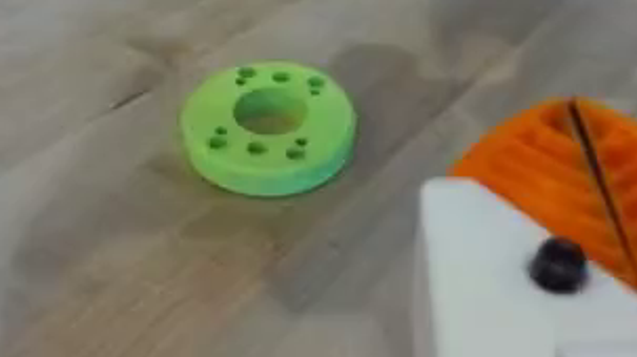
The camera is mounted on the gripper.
Could you tell me the width of the green disc? Use millimetres. Tell me briefly.
In reality, the green disc is 86 mm wide.
Depth estimate for the green disc, please. Use millimetres. Tell me briefly.
Measured from the camera, the green disc is 415 mm away.
